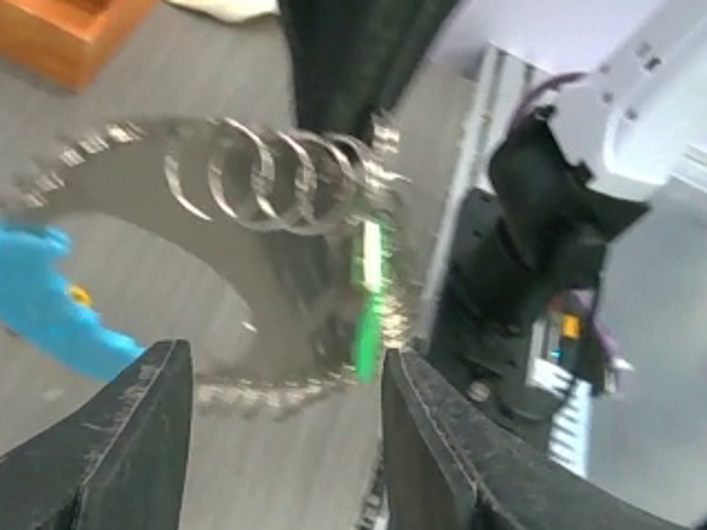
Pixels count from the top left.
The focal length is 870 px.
Is the light-blue curved handle near (x=7, y=265) down or up from the coil near (x=273, y=180), going by the image?
Down.
Which direction, right or left, would a robot push the coil near (x=273, y=180) to get it to the light-blue curved handle near (x=7, y=265)?
Left.
In terms of width, is the coil near (x=273, y=180) larger than 10 mm? True or false?
True.
